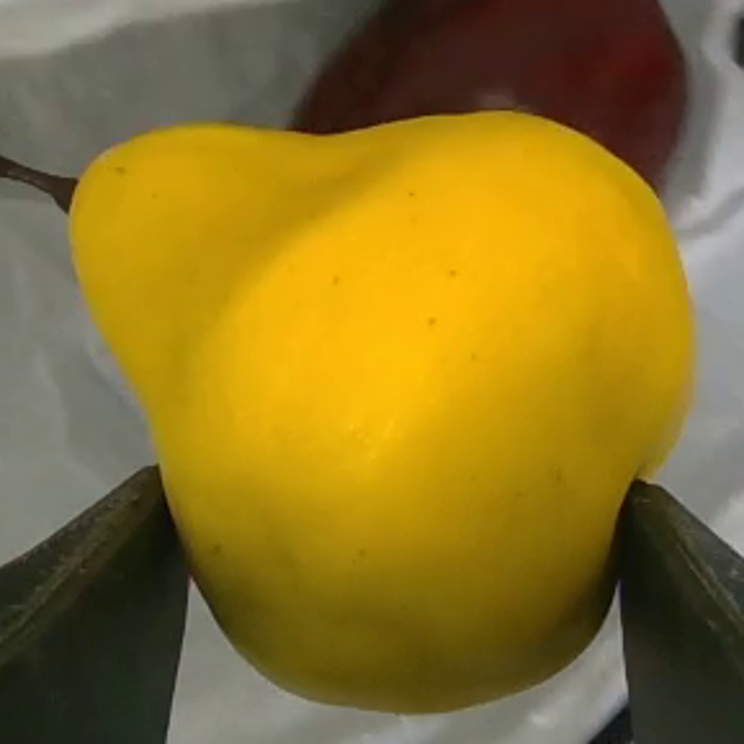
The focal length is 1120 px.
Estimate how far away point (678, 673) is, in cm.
10.6
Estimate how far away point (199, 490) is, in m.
0.123
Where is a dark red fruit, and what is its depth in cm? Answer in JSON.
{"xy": [516, 39], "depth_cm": 22.8}
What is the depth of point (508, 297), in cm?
11.9
